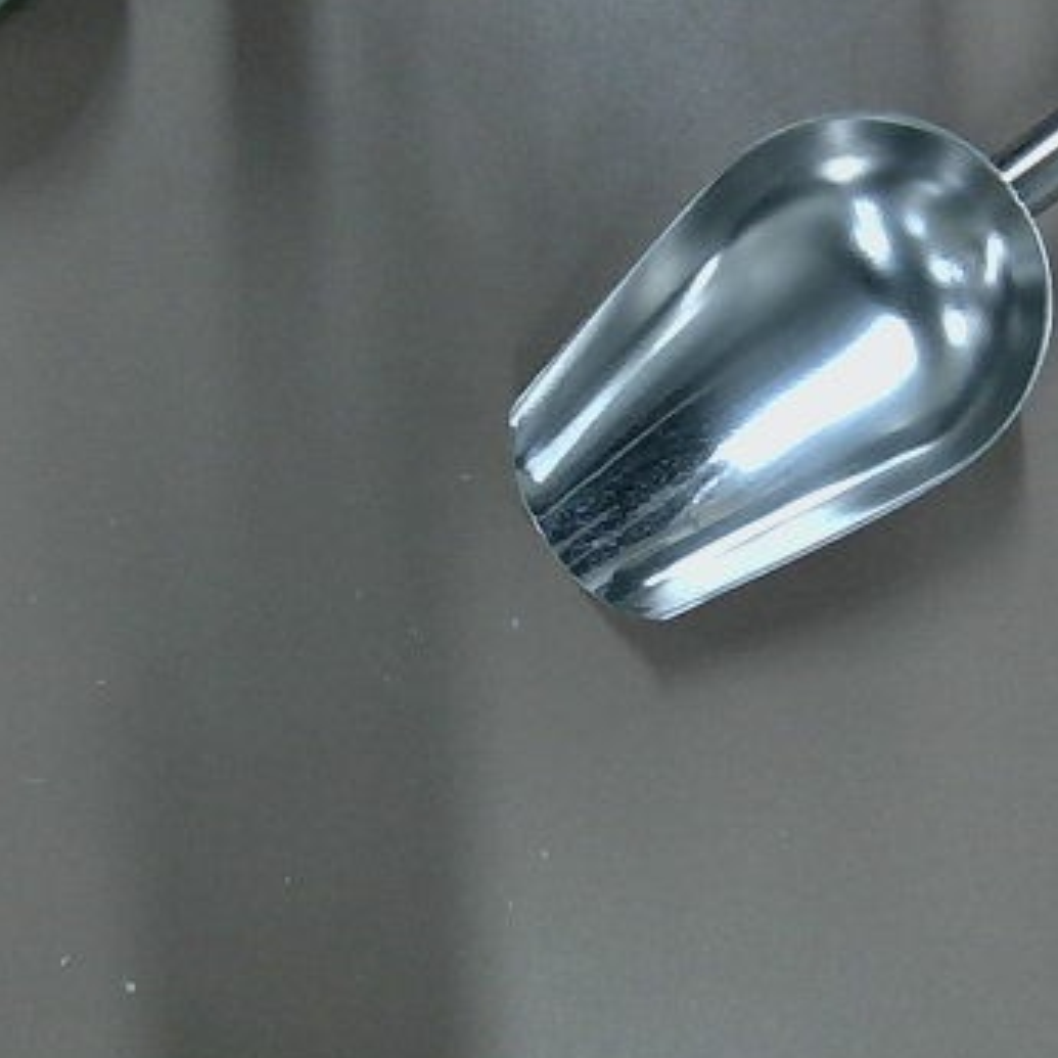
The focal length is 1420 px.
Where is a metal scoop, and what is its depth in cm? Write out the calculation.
Position in the image: (826, 338)
Edge pixels: (811, 123), (1041, 352)
Apparent span = sqrt((1041 - 811)**2 + (352 - 123)**2) = 325 px
Real span ~ 8.2 cm
Distance from the camera = focal length * real span / apparent span = 1420 * 8.2 / 325 = 35.8 cm
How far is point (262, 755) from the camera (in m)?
0.39
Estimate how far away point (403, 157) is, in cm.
39.9
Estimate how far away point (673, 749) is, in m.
0.39
